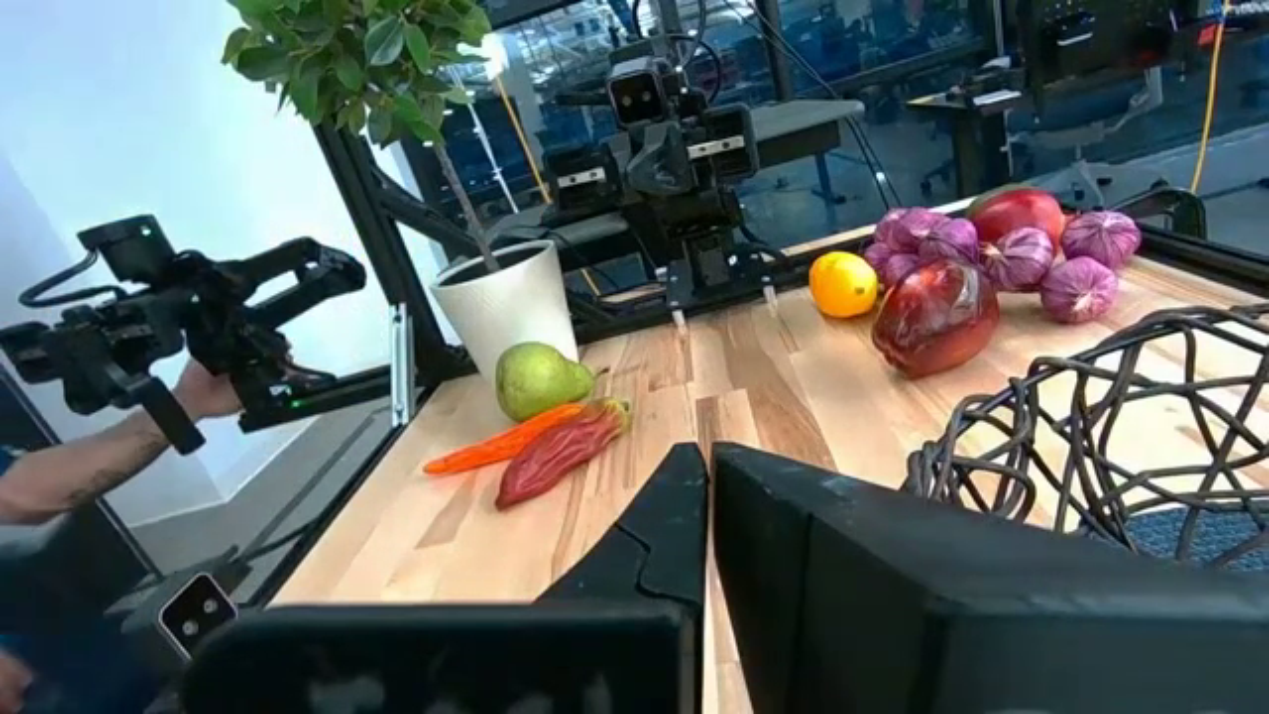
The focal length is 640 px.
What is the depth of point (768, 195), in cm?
361.8
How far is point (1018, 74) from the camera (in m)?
2.328
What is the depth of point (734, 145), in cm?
58.6
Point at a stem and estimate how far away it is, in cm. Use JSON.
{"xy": [443, 155], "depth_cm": 58.6}
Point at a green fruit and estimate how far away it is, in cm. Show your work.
Position in the image: (544, 379)
Opposite edges: (495, 392), (573, 363)
Apparent span = √((573 − 495)² + (392 − 363)²) = 83 px
Real span ≈ 7.5 cm
Distance = focal length × real span / apparent span = 640 × 7.5 / 83 = 57.8 cm
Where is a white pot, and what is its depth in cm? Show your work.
Position in the image: (504, 308)
Opposite edges: (455, 328), (564, 297)
Apparent span = √((564 − 455)² + (328 − 297)²) = 113 px
Real span ≈ 11.0 cm
Distance = focal length × real span / apparent span = 640 × 11.0 / 113 = 62.3 cm
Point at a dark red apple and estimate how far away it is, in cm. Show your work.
Position in the image: (936, 324)
Opposite edges: (891, 364), (981, 274)
Apparent span = √((981 − 891)² + (364 − 274)²) = 127 px
Real span ≈ 8.9 cm
Distance = focal length × real span / apparent span = 640 × 8.9 / 127 = 44.9 cm
